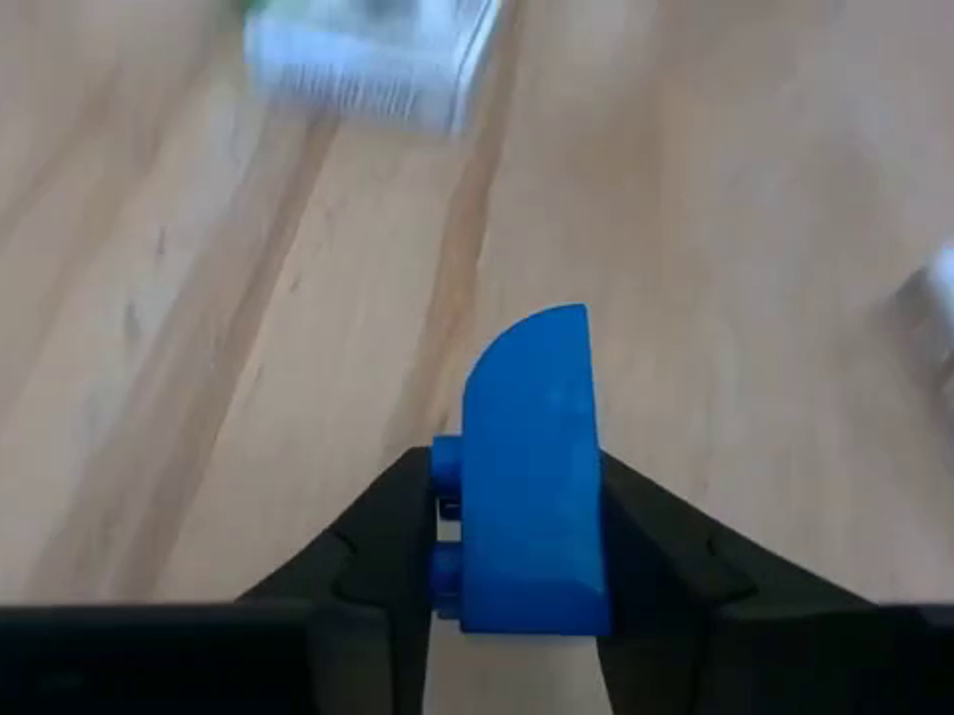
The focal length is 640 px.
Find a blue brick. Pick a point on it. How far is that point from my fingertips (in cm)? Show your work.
Where the fingertips would meet: pixel (499, 469), depth ≈ 10.9 cm
Blue brick: pixel (531, 467), depth ≈ 9.2 cm
Ahead = object depth - fingertip depth = 9.2 - 10.9 = -1.7 cm
Right of the fingertips ≈ 0.3 cm
Down from the fingertips ≈ -0.3 cm
Total distance = sqrt(ahead^2 + right^2 + down^2) = sqrt((-1.7)^2 + 0.3^2 + (-0.3)^2) = 1.8 cm
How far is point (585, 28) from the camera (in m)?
0.219
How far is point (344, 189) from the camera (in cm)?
17.5
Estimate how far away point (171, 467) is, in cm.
13.4
